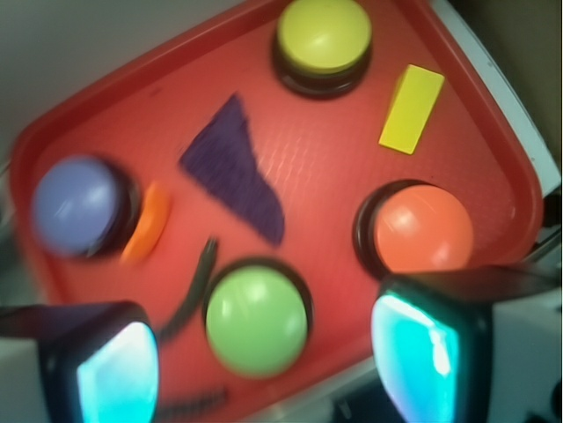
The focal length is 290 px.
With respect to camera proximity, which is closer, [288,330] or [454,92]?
[288,330]

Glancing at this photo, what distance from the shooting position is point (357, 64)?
0.224 meters

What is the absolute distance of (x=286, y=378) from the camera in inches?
8.60

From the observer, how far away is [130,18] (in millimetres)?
244

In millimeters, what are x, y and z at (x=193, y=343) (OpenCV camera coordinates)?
(-59, 102, 228)

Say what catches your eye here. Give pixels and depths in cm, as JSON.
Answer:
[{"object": "purple cloth", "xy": [236, 167], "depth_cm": 24.1}]

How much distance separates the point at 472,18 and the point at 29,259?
0.470 meters

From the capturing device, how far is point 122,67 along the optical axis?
0.809 feet

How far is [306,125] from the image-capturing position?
0.805ft

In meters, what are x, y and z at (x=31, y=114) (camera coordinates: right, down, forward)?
(-0.228, -0.098, 0.259)

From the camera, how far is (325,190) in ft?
0.782

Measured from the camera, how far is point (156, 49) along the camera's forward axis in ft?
0.829

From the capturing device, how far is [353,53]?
21.8 centimetres

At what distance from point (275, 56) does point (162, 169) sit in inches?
5.38

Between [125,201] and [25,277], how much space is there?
128mm

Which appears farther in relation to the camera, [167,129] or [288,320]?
[167,129]

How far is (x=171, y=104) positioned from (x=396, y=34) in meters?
0.214
